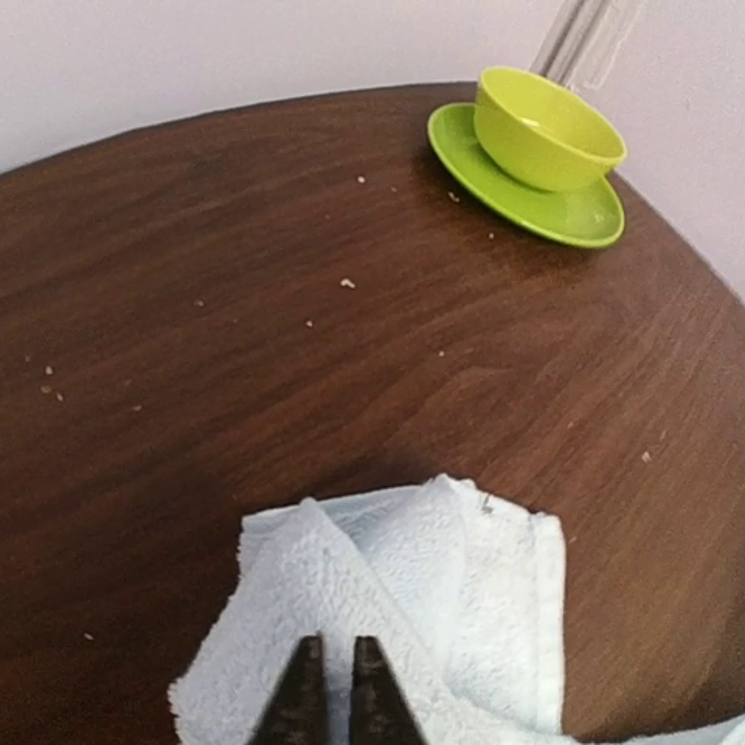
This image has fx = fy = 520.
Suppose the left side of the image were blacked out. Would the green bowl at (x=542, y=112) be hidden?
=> no
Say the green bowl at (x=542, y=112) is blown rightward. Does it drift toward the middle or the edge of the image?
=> the edge
